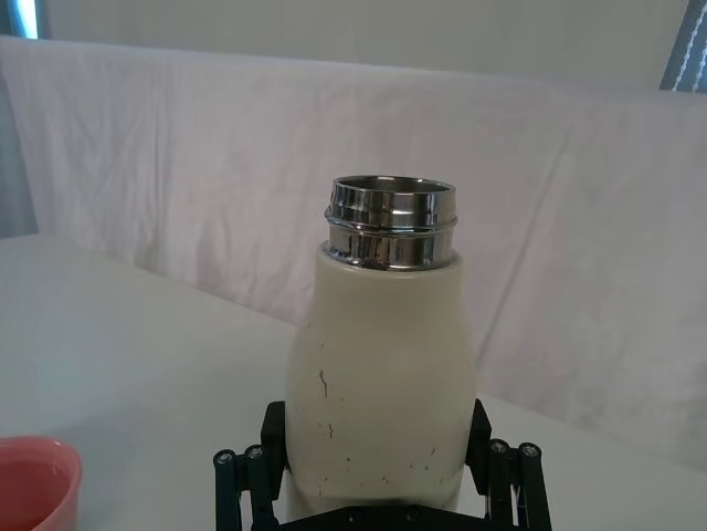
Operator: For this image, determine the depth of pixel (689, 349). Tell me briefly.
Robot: From where the picture was taken, pixel (689, 349) is about 40.2 cm away.
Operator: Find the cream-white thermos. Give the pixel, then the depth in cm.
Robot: (381, 365), 13.4 cm
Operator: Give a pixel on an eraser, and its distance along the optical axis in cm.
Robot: I can't spot any eraser.
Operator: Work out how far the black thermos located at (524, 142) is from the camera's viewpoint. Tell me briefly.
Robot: I don't see the black thermos anywhere in the frame.
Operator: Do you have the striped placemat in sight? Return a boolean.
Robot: False
